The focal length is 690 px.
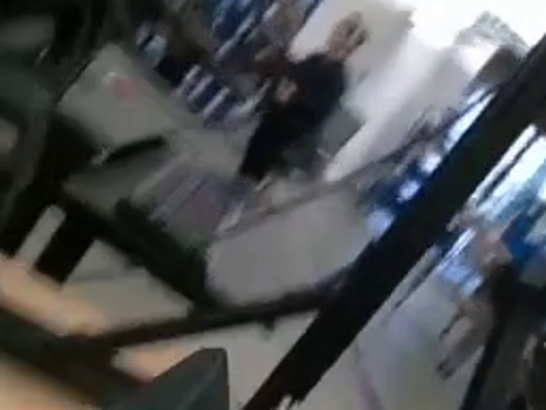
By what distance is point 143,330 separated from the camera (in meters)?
0.647

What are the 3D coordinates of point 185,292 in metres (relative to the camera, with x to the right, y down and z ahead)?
(-0.114, 0.117, 0.919)

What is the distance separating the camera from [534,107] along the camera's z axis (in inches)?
24.32

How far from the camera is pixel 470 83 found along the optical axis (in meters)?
4.782

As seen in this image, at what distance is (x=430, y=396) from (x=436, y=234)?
3.795 m

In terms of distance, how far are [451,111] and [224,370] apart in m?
4.938

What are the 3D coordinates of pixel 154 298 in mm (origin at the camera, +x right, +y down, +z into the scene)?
(-156, 125, 917)

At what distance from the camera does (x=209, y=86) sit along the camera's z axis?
397.8cm

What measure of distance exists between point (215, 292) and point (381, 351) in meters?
3.552

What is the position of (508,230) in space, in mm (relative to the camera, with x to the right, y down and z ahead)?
(1701, 185, 4863)

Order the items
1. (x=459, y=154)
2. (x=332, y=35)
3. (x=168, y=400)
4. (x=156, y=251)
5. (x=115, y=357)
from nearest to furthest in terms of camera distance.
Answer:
(x=168, y=400) → (x=459, y=154) → (x=115, y=357) → (x=156, y=251) → (x=332, y=35)

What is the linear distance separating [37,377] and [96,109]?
0.471 meters

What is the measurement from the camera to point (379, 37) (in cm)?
483.3

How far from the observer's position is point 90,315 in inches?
31.46

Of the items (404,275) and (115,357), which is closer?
(404,275)

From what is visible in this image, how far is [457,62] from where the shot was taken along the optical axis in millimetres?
4771

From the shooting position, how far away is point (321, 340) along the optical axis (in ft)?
2.199

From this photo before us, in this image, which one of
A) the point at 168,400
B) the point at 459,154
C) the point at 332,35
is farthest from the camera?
the point at 332,35

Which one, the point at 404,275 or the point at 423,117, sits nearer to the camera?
the point at 404,275

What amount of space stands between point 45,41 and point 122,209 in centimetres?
50.8

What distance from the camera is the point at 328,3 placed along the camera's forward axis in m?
4.837

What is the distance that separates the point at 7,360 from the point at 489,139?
0.487 m
